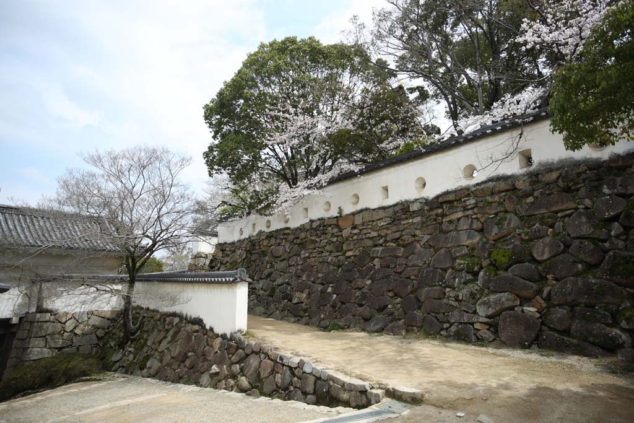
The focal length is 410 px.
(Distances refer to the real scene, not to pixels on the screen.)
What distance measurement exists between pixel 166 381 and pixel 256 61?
8.93 metres

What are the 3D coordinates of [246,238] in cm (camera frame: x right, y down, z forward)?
(-248, 93, 1427)

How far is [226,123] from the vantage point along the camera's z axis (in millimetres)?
12594

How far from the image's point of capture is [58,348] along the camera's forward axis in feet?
39.2

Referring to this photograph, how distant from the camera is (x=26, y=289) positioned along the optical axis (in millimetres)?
11891

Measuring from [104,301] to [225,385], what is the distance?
7.81 m

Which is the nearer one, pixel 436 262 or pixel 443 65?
pixel 436 262

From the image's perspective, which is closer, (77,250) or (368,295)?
(368,295)

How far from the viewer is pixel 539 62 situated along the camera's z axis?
12758 mm

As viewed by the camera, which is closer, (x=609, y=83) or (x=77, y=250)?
(x=609, y=83)

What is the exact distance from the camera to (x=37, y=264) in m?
12.5

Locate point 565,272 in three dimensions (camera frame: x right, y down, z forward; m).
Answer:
(3.58, 0.88, 5.88)

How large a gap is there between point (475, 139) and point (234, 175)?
7.28 meters

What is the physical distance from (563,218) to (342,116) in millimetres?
6559

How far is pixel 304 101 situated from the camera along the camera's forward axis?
462 inches

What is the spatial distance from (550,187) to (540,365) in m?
2.79

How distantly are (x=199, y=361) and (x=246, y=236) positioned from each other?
256 inches

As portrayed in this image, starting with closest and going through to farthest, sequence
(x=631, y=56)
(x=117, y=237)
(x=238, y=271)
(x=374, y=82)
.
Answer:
1. (x=631, y=56)
2. (x=238, y=271)
3. (x=117, y=237)
4. (x=374, y=82)

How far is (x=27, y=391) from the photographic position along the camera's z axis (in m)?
9.91

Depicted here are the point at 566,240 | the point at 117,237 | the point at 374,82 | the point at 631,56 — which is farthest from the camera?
the point at 374,82

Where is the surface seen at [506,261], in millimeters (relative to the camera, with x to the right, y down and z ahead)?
(3083, 817, 6645)

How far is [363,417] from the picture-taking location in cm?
388

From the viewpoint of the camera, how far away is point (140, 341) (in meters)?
11.0
